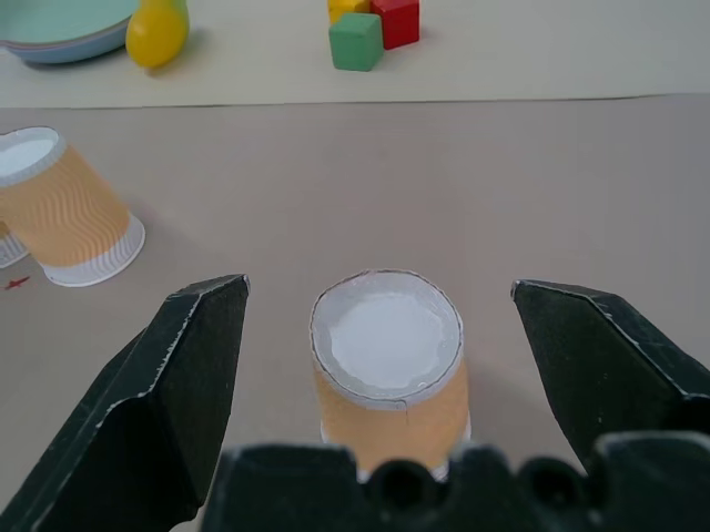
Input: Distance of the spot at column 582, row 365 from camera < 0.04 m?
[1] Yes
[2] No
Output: [2]
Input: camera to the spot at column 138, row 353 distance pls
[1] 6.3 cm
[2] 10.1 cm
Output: [1]
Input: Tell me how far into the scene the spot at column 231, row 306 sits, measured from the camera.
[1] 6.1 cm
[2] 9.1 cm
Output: [2]
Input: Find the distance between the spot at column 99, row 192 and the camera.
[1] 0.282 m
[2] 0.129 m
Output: [1]
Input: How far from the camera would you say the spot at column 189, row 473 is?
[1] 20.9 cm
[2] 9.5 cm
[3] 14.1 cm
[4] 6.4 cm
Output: [4]
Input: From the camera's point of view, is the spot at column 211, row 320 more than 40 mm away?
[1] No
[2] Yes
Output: [2]
